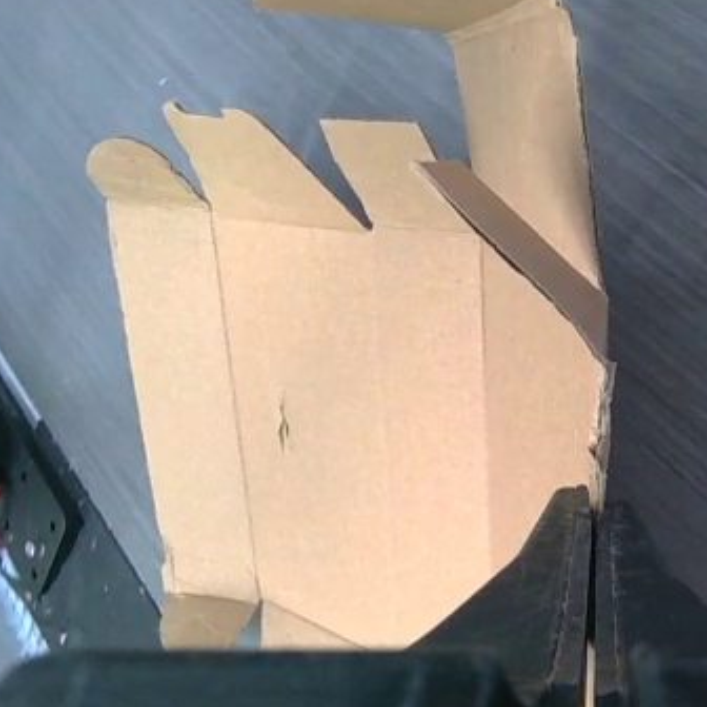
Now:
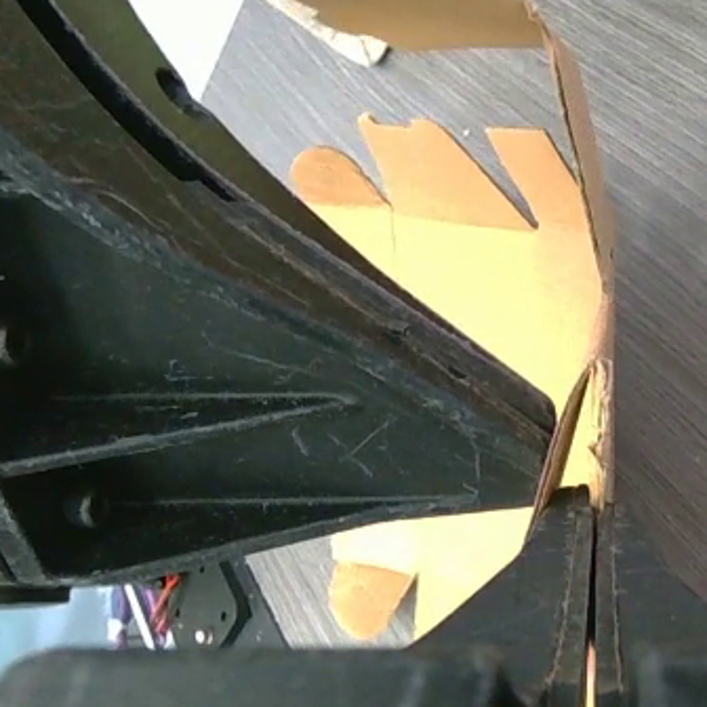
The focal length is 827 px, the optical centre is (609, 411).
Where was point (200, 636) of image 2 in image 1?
[31, 548]
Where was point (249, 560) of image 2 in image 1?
[73, 466]
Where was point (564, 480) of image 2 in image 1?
moved
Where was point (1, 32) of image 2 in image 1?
moved
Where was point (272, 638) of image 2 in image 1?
[108, 545]
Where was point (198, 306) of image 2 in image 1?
moved
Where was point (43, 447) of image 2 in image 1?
moved
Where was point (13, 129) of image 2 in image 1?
moved
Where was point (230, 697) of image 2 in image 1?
on the gripper
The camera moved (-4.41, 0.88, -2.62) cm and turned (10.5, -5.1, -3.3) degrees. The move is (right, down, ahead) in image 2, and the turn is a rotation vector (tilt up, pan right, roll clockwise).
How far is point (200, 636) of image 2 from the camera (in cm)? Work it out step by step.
Match in image 1: (31, 548)
Lens distortion: too large to triangulate
Estimated depth ≈ 49.7 cm
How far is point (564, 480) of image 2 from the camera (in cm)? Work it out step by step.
Match in image 1: it moved, so can't triangulate
Estimated depth ≈ 14.1 cm
